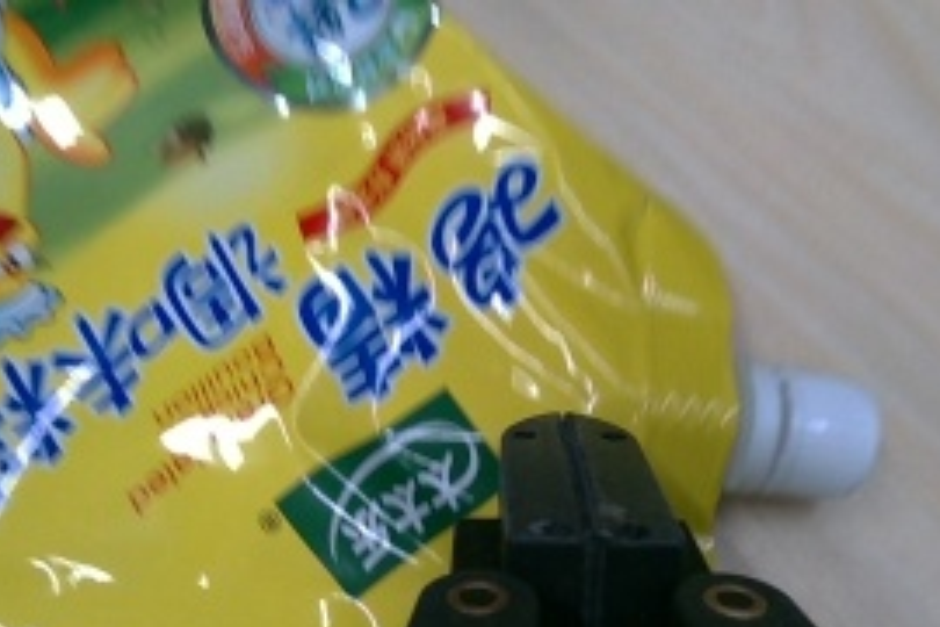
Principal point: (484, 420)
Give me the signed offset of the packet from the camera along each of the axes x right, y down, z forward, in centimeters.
[-4.8, -2.8, 12.4]
